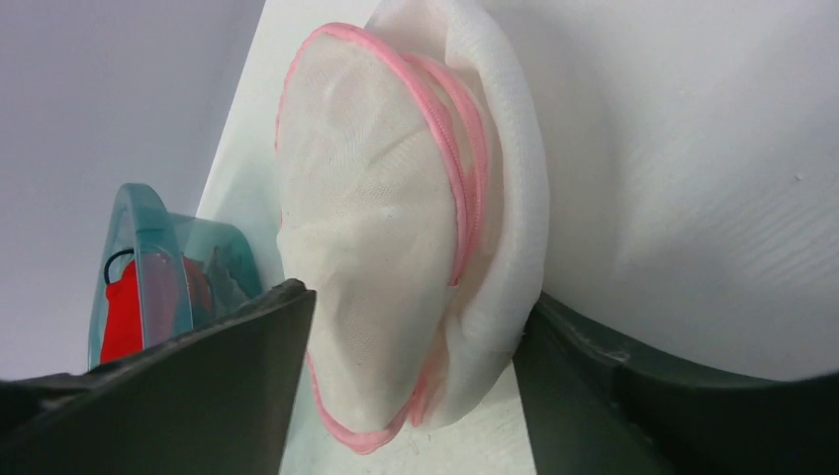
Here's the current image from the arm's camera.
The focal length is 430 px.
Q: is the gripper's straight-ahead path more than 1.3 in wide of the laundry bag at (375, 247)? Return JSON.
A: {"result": false}
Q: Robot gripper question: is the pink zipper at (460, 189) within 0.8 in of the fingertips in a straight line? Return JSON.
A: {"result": false}
